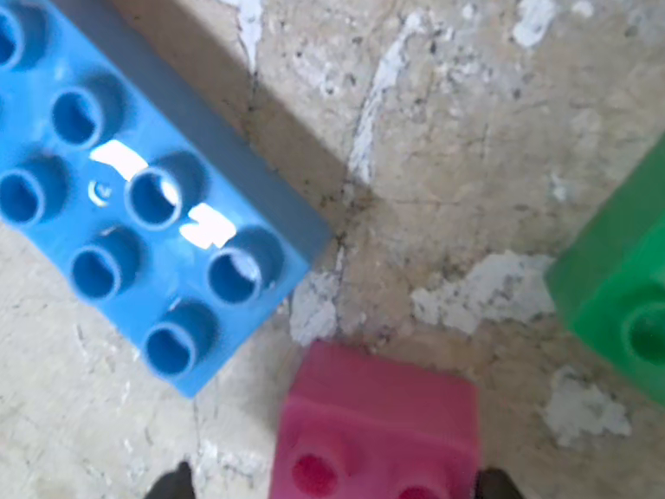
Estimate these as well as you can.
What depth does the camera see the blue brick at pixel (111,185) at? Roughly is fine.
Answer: 91 mm
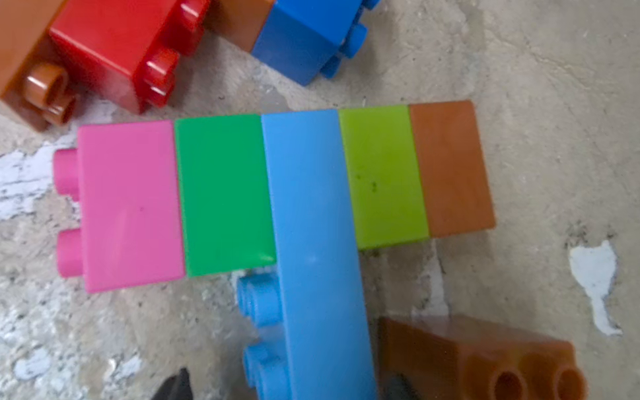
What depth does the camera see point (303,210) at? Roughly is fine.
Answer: 100 mm
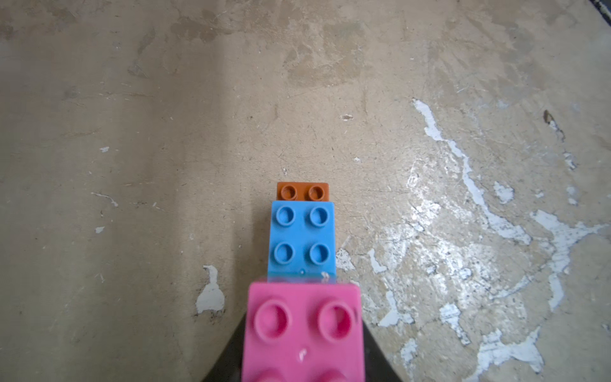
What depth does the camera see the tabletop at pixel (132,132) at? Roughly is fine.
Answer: 202 mm
